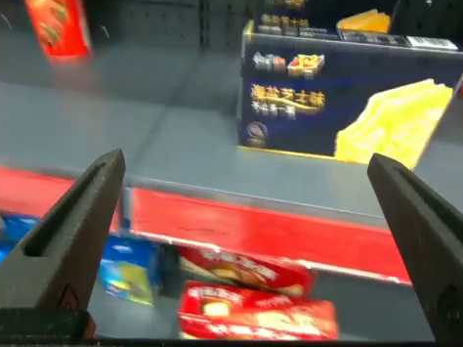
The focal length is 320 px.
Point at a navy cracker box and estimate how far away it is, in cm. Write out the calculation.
Location: (346, 94)
Edge pixels: (241, 86), (447, 105)
Span in pixels = √((447 − 241)² + (105 − 86)²) = 207 px
Actual span ≈ 15.7 cm
Distance = focal length × actual span ÷ span in pixels = 320 × 15.7 ÷ 207 = 24.3 cm
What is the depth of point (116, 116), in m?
0.332
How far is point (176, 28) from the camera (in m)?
0.463
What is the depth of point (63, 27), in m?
0.412
